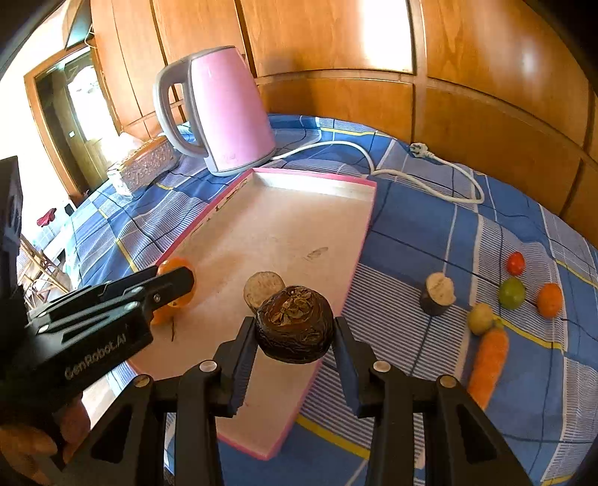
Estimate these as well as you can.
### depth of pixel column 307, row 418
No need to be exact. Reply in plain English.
135 mm.

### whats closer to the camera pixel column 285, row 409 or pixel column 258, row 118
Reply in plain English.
It's pixel column 285, row 409.

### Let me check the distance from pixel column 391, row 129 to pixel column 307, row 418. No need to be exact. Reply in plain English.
I'd say 485 mm.

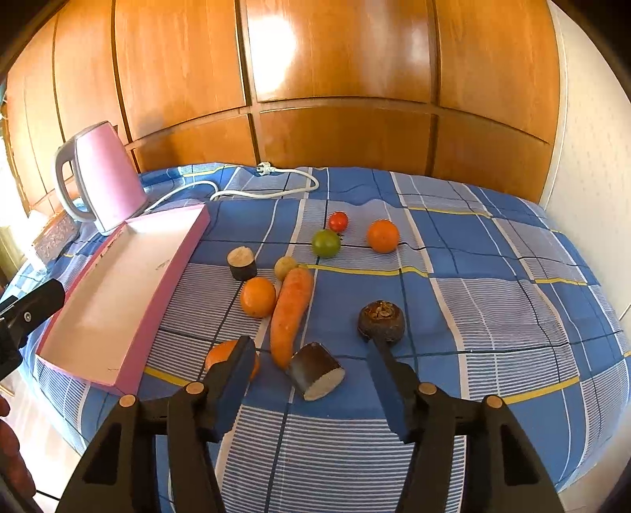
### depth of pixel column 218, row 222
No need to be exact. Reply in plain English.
359 mm.

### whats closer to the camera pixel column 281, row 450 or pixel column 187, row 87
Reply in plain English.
It's pixel column 281, row 450.

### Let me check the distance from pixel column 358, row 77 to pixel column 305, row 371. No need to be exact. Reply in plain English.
I'd say 507 mm.

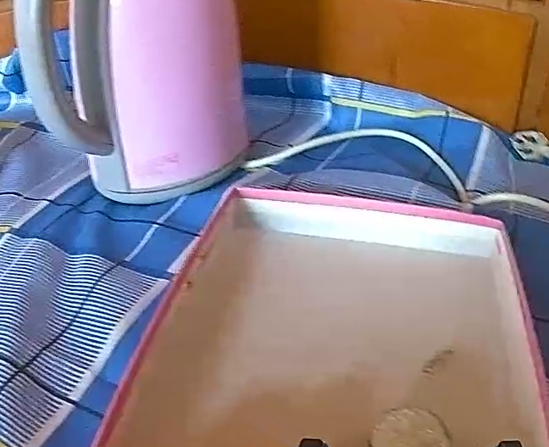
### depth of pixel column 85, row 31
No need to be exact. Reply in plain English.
342 mm.

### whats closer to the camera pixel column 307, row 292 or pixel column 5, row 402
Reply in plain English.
It's pixel column 5, row 402.

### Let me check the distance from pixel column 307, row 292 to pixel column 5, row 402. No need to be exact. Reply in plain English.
I'd say 188 mm.

